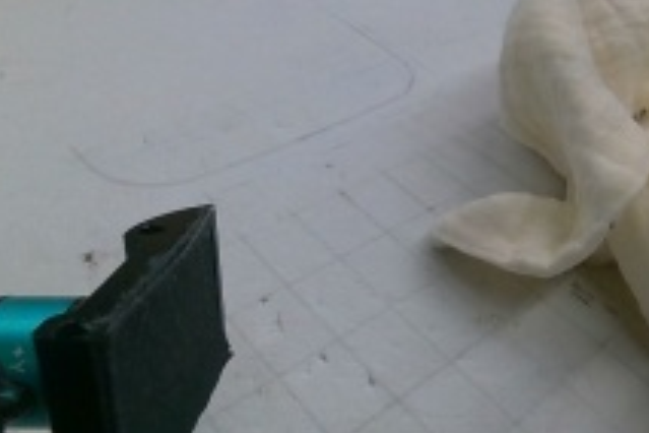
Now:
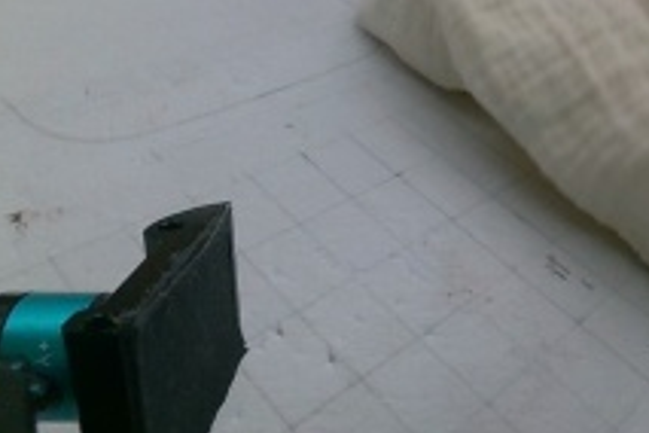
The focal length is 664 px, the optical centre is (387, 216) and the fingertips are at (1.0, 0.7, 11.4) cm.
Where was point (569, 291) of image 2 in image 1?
[593, 316]
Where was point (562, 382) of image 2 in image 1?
[586, 402]
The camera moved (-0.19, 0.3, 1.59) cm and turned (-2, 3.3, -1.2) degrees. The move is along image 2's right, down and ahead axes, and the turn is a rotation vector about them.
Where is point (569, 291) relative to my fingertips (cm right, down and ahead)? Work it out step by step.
Same point in image 1: (593, 316)
Lens distortion: small
Without the rotation = (593, 316) rotated by (2, -3.3, 1.2) degrees = (549, 295)
Disparity in x = 549 - 569 = -20 px
Pixels from centre = 549 - 387 = 162 px
Depth = (focal length * move right - pixels from centre * move ahead) / disparity = (664 * (-0.19) - 162 * 1.59) / (-20) = (-126.16 - 257.58) / (-20) = -383.74 / (-20) = 19.2 cm
Right of the camera = (x - centre x) * depth / focal length = (569 - 387) * 19.2 / 664 = 5.3 cm
Down from the camera = (y - centre y) * depth / focal length = (291 - 216) * 19.2 / 664 = 2.2 cm
Offset = (right, down, depth) - fingertips = (5.3, 2.2, 19.2) - (1.0, 0.7, 11.4) = (4.3, 1.5, 7.8) cm
Is that point where the fingertips would close? no
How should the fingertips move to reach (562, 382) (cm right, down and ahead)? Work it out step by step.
Same point in image 1: (586, 402)
Lens distortion: small
Without the rotation = (586, 402) rotated by (2, -3.3, 1.2) degrees = (540, 378)
Disparity in x = 540 - 562 = -22 px
Pixels from centre = 540 - 387 = 153 px
Depth = (focal length * move right - pixels from centre * move ahead) / disparity = (664 * (-0.19) - 153 * 1.59) / (-22) = (-126.16 - 243.27) / (-22) = -369.43 / (-22) = 16.8 cm
Right of the camera = (x - centre x) * depth / focal length = (562 - 387) * 16.8 / 664 = 4.4 cm
Down from the camera = (y - centre y) * depth / focal length = (382 - 216) * 16.8 / 664 = 4.2 cm
Offset = (right, down, depth) - fingertips = (4.4, 4.2, 16.8) - (1.0, 0.7, 11.4) = (3.4, 3.5, 5.4) cm
Is that point where the fingertips would close? no
